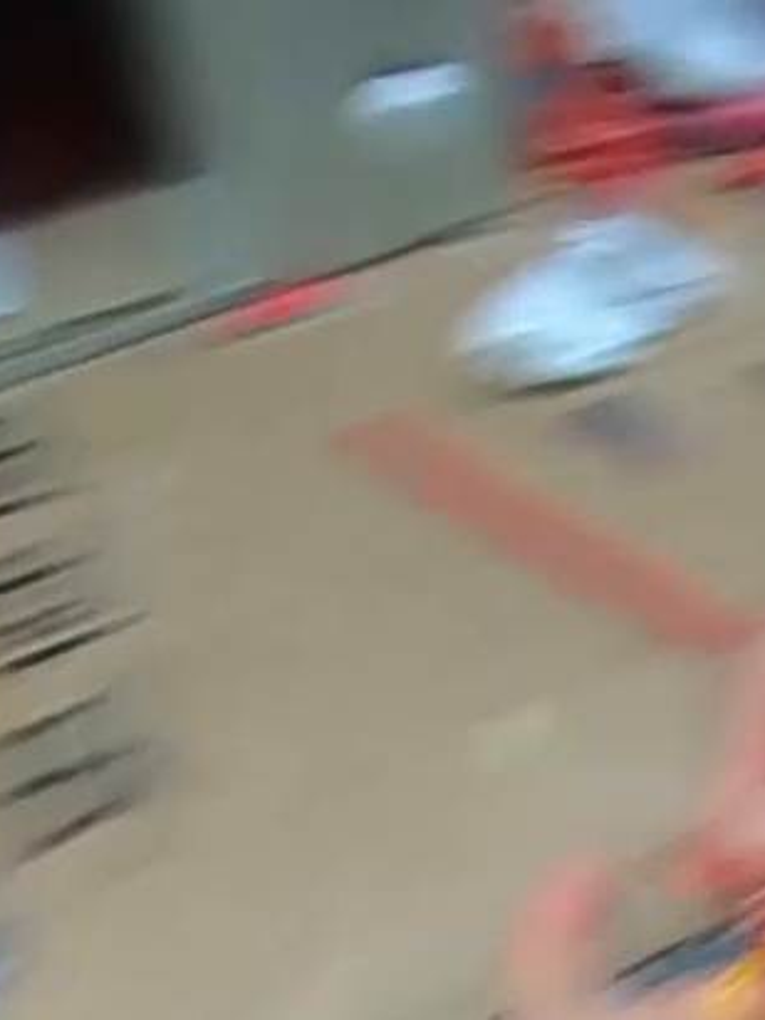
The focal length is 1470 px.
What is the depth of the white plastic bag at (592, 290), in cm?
50.2
